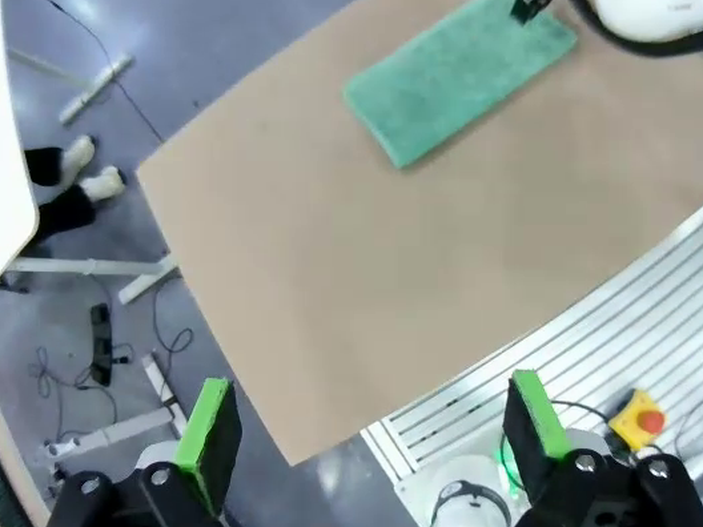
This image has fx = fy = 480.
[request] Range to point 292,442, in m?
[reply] 0.735
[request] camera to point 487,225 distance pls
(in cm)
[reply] 67.2
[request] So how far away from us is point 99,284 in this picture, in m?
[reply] 1.944
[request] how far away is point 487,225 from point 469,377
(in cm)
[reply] 28.2
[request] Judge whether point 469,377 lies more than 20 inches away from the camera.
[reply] yes
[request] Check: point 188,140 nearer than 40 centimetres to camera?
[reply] no
